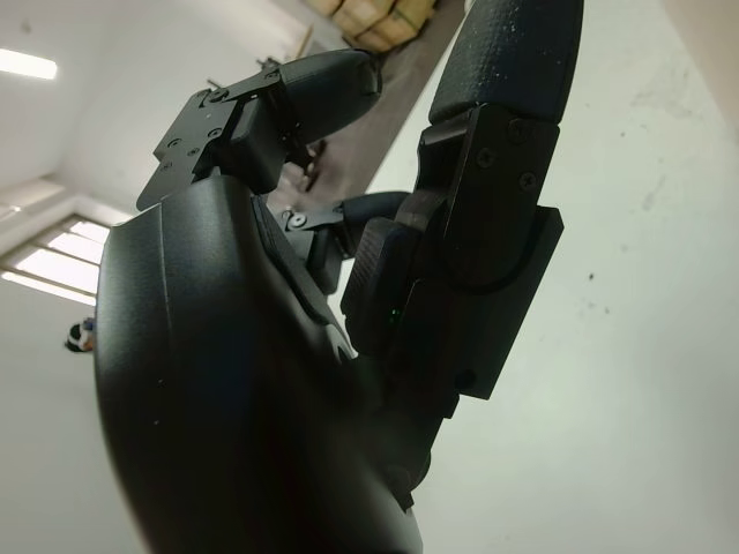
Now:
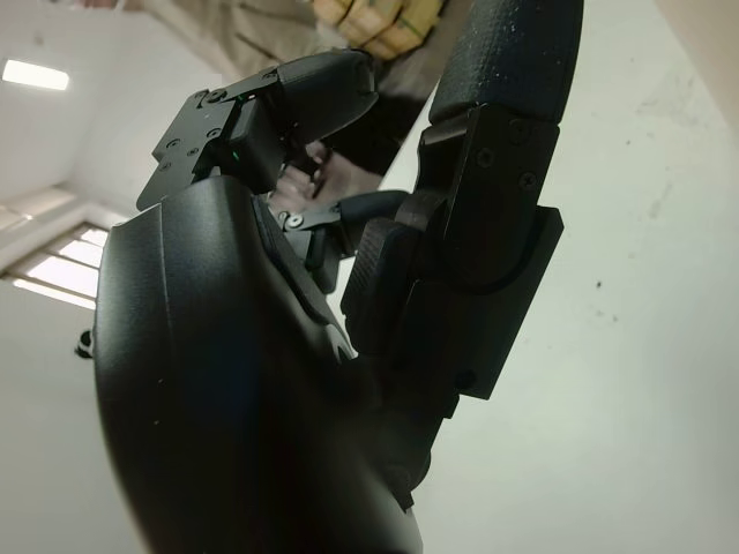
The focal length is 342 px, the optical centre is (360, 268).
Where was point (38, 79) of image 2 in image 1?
[26, 67]
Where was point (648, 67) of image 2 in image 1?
[644, 59]
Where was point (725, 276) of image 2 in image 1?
[718, 269]
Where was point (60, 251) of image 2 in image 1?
[49, 243]
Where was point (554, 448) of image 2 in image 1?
[546, 440]
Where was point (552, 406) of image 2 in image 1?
[544, 399]
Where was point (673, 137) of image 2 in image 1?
[668, 130]
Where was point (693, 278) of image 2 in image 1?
[686, 271]
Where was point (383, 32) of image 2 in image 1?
[378, 24]
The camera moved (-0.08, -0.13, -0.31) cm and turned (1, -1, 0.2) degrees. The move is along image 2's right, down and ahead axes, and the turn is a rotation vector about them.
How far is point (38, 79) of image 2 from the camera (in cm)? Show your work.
Same point in image 1: (26, 67)
Lens distortion: too large to triangulate
Estimated depth ≈ 271.9 cm
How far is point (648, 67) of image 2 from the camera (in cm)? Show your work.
Same point in image 1: (644, 59)
Lens distortion: small
With the camera's turn undone = (644, 59) rotated by (-1, 1, -0.2) degrees = (650, 63)
Shift in y = 63 - 67 = -4 px, too small to triangulate
Estimated depth ≈ 23.7 cm
